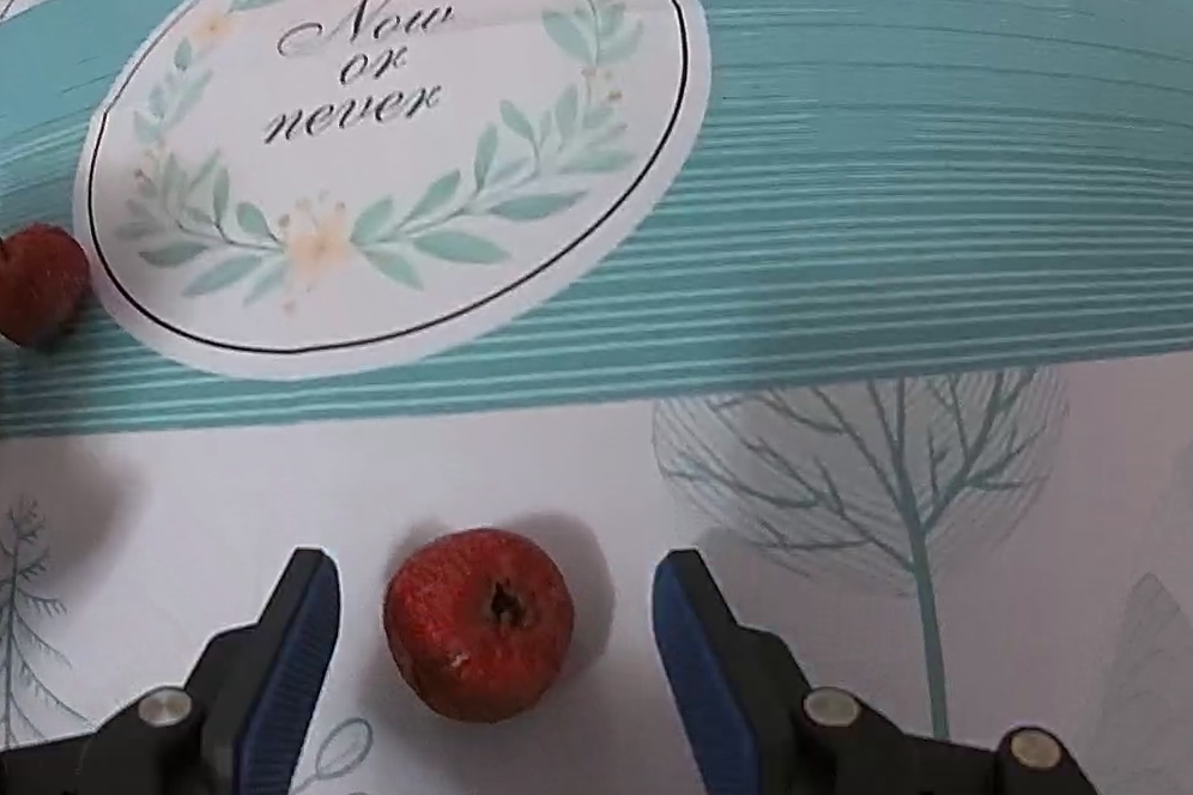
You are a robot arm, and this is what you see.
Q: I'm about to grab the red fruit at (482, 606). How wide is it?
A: 3.1 cm
